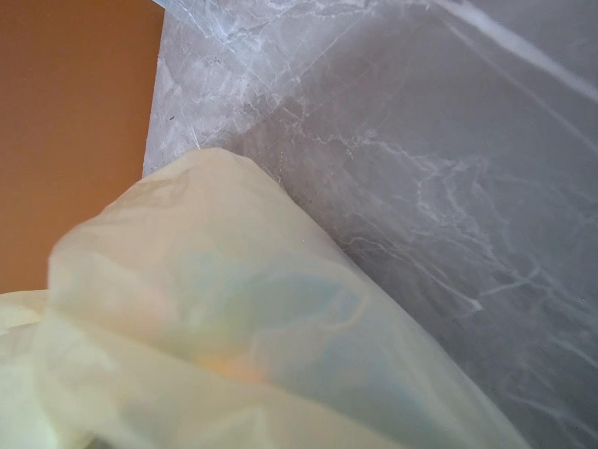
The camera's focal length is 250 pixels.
nearer the camera, the spot at pixel (192, 39) or the spot at pixel (57, 192): The spot at pixel (192, 39).
nearer the camera, the spot at pixel (274, 43) or the spot at pixel (310, 131): The spot at pixel (310, 131).
nearer the camera, the spot at pixel (539, 146) or the spot at pixel (329, 200): The spot at pixel (539, 146).
the spot at pixel (319, 110) distance to camera: 16.3 cm.
estimated 3D distance, the spot at pixel (319, 110) to the spot at pixel (310, 131): 1.3 cm.
